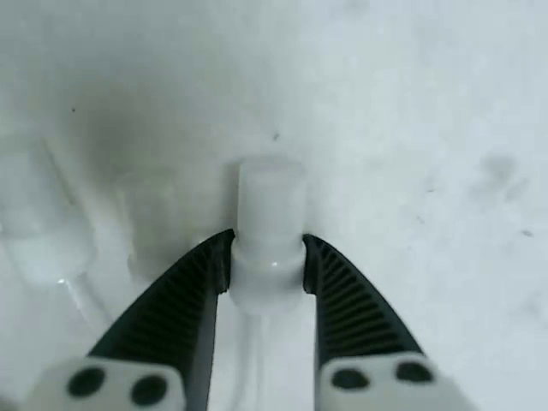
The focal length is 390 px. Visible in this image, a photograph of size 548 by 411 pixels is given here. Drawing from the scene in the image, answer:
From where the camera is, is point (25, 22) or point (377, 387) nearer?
point (377, 387)

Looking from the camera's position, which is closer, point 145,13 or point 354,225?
point 145,13

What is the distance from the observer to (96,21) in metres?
0.098

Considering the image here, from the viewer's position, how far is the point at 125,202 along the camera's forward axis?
0.407 feet

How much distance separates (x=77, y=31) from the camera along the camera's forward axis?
10.0 cm

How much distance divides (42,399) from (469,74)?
116mm

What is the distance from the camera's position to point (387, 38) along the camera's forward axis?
94mm

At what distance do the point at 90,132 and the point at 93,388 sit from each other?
7.2 centimetres

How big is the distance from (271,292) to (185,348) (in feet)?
0.125

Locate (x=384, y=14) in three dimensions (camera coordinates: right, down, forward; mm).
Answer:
(24, -45, 92)

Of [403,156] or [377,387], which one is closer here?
[377,387]

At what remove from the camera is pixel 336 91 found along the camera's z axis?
0.101 m

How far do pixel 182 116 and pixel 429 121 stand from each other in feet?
0.221

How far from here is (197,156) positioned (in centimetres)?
11.4

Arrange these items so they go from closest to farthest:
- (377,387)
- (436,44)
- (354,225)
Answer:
1. (377,387)
2. (436,44)
3. (354,225)

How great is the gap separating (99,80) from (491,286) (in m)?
0.135

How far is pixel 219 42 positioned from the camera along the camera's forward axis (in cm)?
9.8

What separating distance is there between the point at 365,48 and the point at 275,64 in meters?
0.023

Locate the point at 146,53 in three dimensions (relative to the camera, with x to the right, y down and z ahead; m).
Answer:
(-0.035, -0.040, 0.101)

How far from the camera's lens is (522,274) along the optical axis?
0.124m

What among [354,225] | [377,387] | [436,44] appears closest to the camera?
[377,387]

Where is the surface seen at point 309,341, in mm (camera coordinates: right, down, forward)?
(11, 53, 150)

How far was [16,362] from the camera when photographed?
175mm
